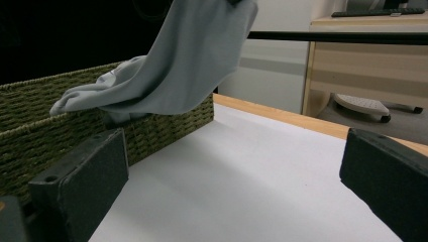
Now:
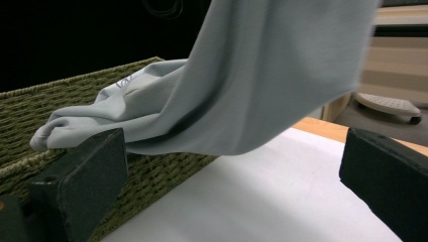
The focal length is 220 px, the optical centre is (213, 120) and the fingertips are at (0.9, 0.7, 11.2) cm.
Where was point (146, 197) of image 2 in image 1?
[131, 156]
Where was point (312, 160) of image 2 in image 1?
[259, 134]
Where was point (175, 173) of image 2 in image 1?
[153, 141]
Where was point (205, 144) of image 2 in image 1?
[164, 103]
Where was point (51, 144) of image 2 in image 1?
[67, 109]
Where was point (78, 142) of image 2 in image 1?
[85, 106]
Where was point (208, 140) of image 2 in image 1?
[165, 99]
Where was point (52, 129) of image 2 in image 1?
[67, 99]
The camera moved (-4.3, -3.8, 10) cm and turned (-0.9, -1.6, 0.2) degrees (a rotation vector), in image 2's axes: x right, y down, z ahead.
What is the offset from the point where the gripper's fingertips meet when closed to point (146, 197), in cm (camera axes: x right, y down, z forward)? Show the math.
Match in image 1: (131, 156)
Lens distortion: small
Without the rotation = (131, 156) rotated by (0.9, 1.6, -0.2) degrees = (138, 152)
Parallax in y = 152 − 197 = -45 px
Pixels from centre = 152 − 120 = 32 px
Depth = (focal length × move down − pixels from centre × move ahead) ÷ parallax = (220 × (-3.8) − 32 × 10) ÷ (-45) = (-836 − 320) ÷ (-45) = -1156 ÷ (-45) = 25.7 cm
Right of the camera = (x − centre x) × depth ÷ focal length = (146 − 213) × 25.7 ÷ 220 = -7.8 cm
Down from the camera = (y − centre y) × depth ÷ focal length = (197 − 120) × 25.7 ÷ 220 = 9.0 cm
From the fingertips = (right, down, depth) − fingertips = (-7.8, 9.0, 25.7) − (0.9, 0.7, 11.2) = (-8.7, 8.3, 14.5) cm
Between the fingers? no
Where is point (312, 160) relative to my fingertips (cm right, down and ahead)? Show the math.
Match in image 1: (259, 134)
Lens distortion: small
Without the rotation = (259, 134) rotated by (0.9, 1.6, -0.2) degrees = (265, 130)
Parallax in x = 265 − 312 = -47 px
Pixels from centre = 265 − 213 = 52 px
Depth = (focal length × move right − pixels from centre × move ahead) ÷ parallax = (220 × (-4.3) − 52 × 10) ÷ (-47) = (-946 − 520) ÷ (-47) = -1466 ÷ (-47) = 31.2 cm
Right of the camera = (x − centre x) × depth ÷ focal length = (312 − 213) × 31.2 ÷ 220 = 14.0 cm
Down from the camera = (y − centre y) × depth ÷ focal length = (160 − 120) × 31.2 ÷ 220 = 5.7 cm
From the fingertips = (right, down, depth) − fingertips = (14.0, 5.7, 31.2) − (0.9, 0.7, 11.2) = (13.1, 5.0, 20.0) cm
Between the fingers? no
